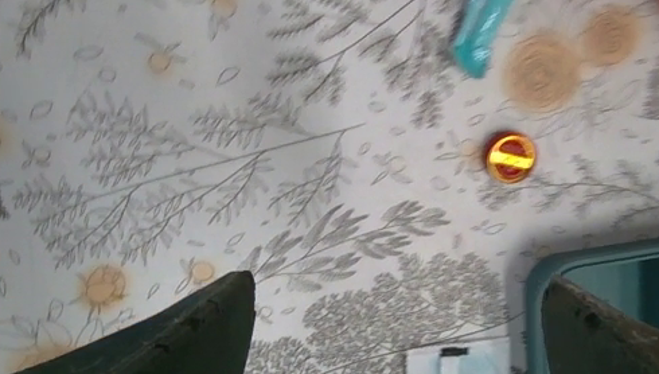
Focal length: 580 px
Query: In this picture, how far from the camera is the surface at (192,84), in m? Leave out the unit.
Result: 0.270
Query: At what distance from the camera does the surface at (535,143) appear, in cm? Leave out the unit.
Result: 28.7
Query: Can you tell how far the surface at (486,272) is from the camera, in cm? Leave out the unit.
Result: 29.7
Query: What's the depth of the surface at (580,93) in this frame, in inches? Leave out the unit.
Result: 11.2
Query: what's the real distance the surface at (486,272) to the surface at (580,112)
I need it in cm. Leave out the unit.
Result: 9.6
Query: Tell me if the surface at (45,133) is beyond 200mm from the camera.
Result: Yes
